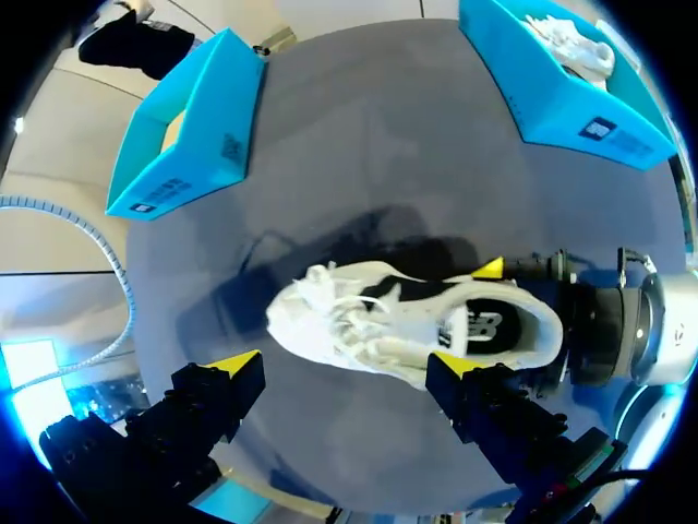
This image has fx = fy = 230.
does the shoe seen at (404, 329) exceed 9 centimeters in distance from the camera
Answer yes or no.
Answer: Yes
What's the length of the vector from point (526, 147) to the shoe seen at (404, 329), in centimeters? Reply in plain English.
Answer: The direct distance between point (526, 147) and the shoe seen at (404, 329) works out to 28.1 centimeters.
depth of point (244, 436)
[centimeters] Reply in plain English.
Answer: The camera is separated from point (244, 436) by 33.2 centimeters.
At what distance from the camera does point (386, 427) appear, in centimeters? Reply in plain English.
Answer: Measured from the camera, point (386, 427) is 25.6 centimeters away.
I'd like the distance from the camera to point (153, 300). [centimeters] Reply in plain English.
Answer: Point (153, 300) lies at roughly 41.3 centimeters from the camera.
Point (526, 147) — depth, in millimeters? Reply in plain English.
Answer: Point (526, 147) is at a depth of 202 millimeters.
